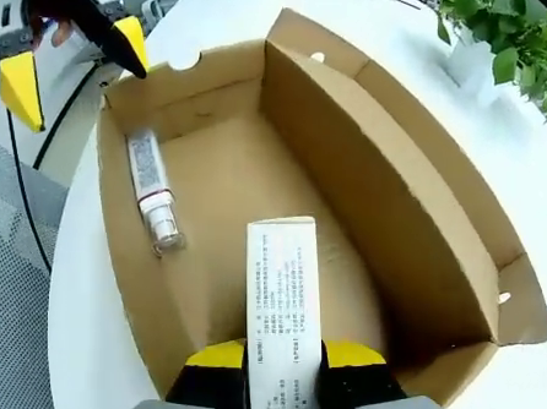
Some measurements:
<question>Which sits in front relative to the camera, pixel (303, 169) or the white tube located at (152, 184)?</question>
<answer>white tube located at (152, 184)</answer>
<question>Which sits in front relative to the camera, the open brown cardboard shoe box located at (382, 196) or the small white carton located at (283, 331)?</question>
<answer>small white carton</answer>
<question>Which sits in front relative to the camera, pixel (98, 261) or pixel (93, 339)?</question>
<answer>pixel (93, 339)</answer>
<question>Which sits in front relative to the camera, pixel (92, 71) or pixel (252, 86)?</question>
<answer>pixel (252, 86)</answer>
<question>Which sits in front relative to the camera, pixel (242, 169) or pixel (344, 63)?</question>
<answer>pixel (242, 169)</answer>
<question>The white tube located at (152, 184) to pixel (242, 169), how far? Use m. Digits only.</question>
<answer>0.082</answer>
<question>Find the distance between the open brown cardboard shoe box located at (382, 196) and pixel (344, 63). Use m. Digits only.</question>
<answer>0.208</answer>
